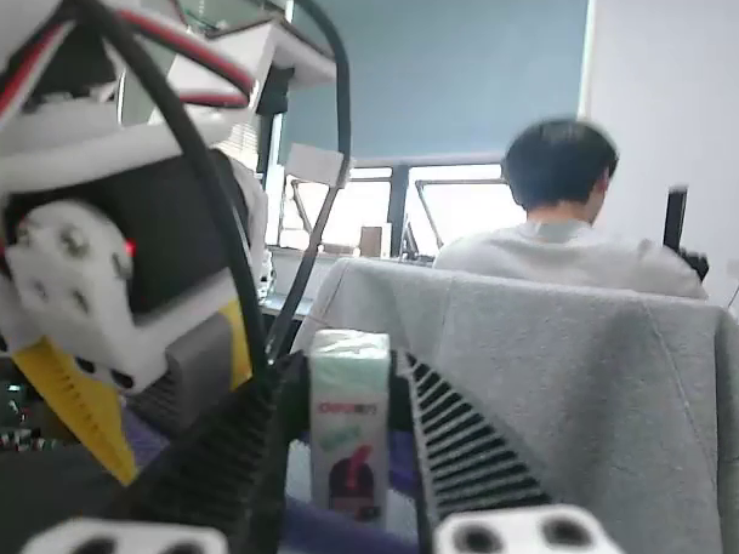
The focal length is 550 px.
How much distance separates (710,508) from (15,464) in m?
0.585

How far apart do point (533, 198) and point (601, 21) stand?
1528 millimetres

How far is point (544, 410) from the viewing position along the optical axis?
0.471 m

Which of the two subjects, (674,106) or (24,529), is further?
(674,106)

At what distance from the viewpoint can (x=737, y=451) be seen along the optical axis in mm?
405

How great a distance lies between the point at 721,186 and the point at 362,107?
1571mm

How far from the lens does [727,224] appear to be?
1676mm

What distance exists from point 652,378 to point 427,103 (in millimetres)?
2156

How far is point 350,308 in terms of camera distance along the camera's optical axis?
1.972 feet

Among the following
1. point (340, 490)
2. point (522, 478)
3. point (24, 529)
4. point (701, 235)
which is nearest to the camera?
point (522, 478)

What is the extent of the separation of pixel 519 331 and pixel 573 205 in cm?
36.1

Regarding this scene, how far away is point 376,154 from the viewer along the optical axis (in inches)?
101.55

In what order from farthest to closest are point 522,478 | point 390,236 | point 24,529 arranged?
point 390,236 → point 24,529 → point 522,478

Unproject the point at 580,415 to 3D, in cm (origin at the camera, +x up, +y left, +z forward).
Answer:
(-11.4, -17.4, 45.8)

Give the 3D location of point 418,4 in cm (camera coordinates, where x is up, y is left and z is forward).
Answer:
(125.1, -22.2, 251.5)

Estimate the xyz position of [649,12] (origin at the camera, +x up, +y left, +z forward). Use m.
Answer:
(0.895, -0.948, 1.857)

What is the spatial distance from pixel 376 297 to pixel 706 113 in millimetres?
1645

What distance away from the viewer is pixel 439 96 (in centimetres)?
238.4

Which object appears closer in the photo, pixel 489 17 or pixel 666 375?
pixel 666 375

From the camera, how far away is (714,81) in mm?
1722

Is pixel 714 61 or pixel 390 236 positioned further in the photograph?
pixel 390 236

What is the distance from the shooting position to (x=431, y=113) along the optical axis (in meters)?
2.403

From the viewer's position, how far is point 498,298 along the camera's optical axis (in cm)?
50.8
